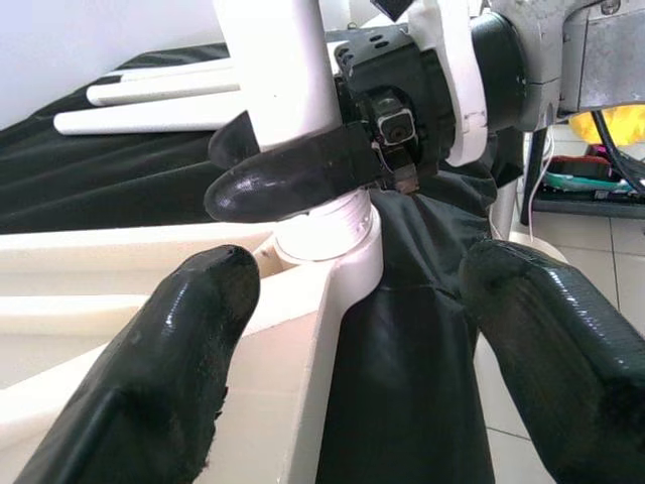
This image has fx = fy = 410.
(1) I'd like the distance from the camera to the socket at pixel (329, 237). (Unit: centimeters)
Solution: 21.4
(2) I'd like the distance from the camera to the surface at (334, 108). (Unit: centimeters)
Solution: 16.2
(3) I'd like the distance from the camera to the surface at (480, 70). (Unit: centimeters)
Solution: 14.6
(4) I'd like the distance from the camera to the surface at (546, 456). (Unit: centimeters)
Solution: 7.0
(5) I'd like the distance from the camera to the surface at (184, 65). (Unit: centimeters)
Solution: 75.5
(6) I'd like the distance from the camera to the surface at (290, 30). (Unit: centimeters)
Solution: 14.4
